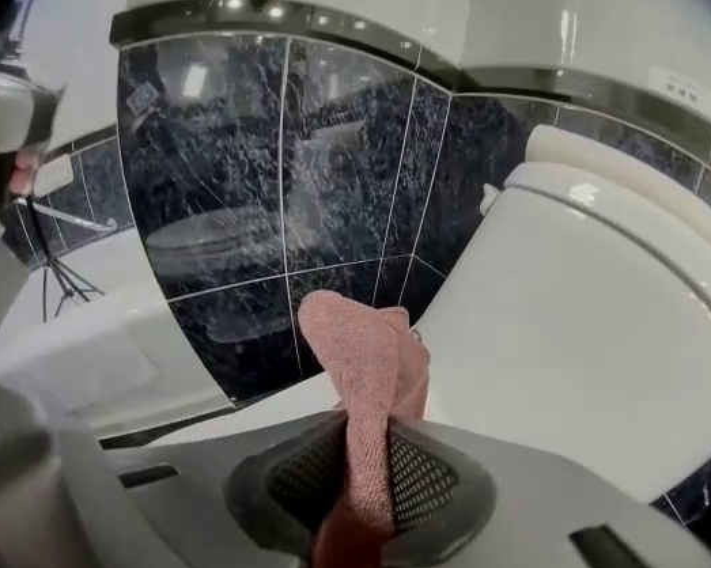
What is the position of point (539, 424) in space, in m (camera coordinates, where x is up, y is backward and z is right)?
(-0.126, -0.122, 0.171)

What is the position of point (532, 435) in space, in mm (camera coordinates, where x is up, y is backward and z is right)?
(-141, -125, 170)

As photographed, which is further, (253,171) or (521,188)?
(253,171)

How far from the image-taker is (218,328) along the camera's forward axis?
37.7cm

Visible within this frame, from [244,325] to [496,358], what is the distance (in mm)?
449

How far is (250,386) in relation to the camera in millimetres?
512

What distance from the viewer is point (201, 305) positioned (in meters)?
0.336

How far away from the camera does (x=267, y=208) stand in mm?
318

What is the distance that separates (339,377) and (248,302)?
0.350 m

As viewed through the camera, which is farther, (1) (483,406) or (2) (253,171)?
(2) (253,171)

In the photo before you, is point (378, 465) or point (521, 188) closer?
point (378, 465)

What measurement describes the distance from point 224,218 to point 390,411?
342 millimetres

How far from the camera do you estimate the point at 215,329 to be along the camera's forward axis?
375 millimetres

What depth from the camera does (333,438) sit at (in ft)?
0.264

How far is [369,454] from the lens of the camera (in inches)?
3.04

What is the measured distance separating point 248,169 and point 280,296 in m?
0.247

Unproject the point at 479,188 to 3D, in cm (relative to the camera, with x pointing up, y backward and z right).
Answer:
(19.3, -35.0, 23.7)

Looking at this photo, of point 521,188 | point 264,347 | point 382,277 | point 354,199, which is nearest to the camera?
point 521,188

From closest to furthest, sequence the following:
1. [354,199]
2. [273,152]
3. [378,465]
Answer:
[378,465] → [273,152] → [354,199]

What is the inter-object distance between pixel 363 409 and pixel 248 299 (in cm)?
36.6

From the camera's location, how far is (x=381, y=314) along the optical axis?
12.9cm

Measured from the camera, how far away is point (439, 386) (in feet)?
0.765

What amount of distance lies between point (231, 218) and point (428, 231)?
421 millimetres
